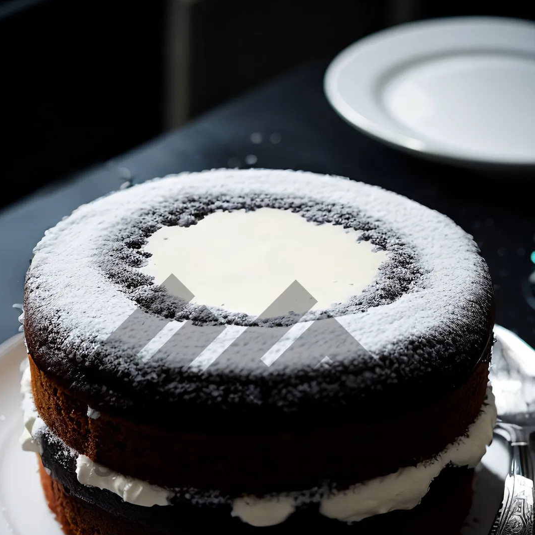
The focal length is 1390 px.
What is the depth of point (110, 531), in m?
0.603
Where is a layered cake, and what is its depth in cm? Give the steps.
Position in the image: (259, 382)
Opposite edges: (28, 359), (493, 404)
Size in pixels = √((493 − 28)² + (404 − 359)²) = 467 px
Physical size ≈ 19.8 cm
Depth = focal length × physical size / size in pixels = 1390 × 19.8 / 467 = 58.9 cm
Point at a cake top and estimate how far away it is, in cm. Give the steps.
Position in the image: (255, 295)
Opposite edges: (27, 298), (489, 288)
Size in pixels = √((489 − 27)² + (298 − 288)²) = 462 px
Physical size ≈ 20.2 cm
Depth = focal length × physical size / size in pixels = 1390 × 20.2 / 462 = 60.8 cm
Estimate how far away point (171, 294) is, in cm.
61.0
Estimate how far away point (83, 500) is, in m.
0.606
